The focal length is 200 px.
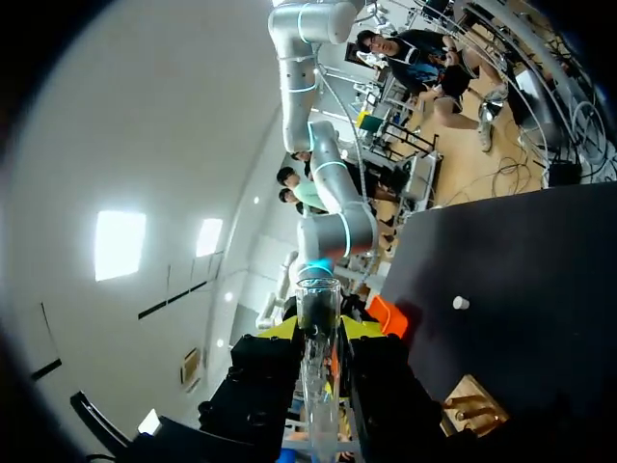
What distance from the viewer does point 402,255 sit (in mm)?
635

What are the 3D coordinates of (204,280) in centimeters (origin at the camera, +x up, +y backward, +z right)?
(-68.8, -320.0, -201.1)

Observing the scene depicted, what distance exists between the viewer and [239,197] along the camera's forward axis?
3.66 m

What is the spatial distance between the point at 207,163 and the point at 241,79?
4.165 feet

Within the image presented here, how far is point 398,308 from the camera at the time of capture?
527 mm

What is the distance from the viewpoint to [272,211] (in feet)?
17.29

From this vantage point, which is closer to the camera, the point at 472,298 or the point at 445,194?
the point at 472,298

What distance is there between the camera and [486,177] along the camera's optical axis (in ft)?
3.58

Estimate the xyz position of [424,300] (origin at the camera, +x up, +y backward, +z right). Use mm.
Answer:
(-138, -420, 249)

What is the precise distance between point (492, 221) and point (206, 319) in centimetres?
458.7

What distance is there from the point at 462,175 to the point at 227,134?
288.3cm

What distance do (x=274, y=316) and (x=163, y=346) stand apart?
210.4 centimetres

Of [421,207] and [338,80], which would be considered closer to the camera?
[421,207]

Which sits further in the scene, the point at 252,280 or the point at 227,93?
the point at 252,280

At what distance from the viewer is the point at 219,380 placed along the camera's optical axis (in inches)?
162.54

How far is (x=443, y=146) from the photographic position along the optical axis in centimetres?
184.6

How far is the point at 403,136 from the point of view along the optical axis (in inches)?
126.18

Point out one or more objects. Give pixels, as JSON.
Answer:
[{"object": "test tube", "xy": [318, 367]}]
